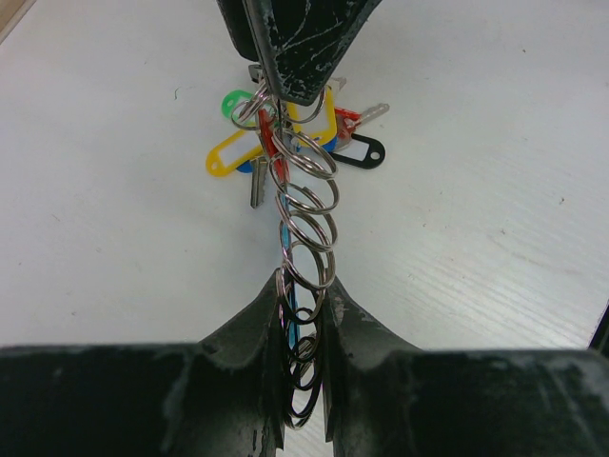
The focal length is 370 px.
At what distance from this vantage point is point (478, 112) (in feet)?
0.780

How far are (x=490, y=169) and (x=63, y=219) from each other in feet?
0.946

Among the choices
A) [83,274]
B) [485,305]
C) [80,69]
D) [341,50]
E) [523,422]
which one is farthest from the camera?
[80,69]

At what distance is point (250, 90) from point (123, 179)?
0.110 metres

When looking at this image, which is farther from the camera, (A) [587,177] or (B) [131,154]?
(B) [131,154]

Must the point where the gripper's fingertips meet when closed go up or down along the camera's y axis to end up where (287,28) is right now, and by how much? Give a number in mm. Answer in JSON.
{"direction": "up", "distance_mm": 65}

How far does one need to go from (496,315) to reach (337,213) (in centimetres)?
10.8

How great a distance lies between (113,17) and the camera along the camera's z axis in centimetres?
30.1

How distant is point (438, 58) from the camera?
25.2cm

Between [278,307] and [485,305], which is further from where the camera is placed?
[485,305]

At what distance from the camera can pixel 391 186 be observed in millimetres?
233

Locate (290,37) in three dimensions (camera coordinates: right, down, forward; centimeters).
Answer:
(-0.5, -4.4, 8.6)

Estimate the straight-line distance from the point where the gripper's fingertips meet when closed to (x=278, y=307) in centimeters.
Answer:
4.8

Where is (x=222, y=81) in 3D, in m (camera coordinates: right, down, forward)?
(-0.065, -0.107, 0.271)

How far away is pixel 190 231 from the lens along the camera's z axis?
0.798 ft

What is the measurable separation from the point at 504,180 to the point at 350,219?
0.096m

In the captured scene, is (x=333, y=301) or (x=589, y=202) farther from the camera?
(x=589, y=202)

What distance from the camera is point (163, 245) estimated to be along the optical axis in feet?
0.799

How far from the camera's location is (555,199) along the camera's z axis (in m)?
0.217

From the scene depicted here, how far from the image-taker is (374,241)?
0.225 m

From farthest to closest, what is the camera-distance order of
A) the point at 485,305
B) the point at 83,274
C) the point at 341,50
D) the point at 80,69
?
the point at 80,69 → the point at 83,274 → the point at 485,305 → the point at 341,50

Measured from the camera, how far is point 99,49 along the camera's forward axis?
0.966 ft

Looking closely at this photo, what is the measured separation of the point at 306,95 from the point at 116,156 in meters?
0.216

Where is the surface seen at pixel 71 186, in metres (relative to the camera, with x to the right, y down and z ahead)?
(-0.172, -0.030, 0.265)

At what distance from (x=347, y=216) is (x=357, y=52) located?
121mm

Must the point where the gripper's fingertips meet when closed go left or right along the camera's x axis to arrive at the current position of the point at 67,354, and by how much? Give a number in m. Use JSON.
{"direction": "left", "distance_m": 0.020}

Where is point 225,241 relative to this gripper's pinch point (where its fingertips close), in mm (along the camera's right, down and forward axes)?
(-52, -10, 89)
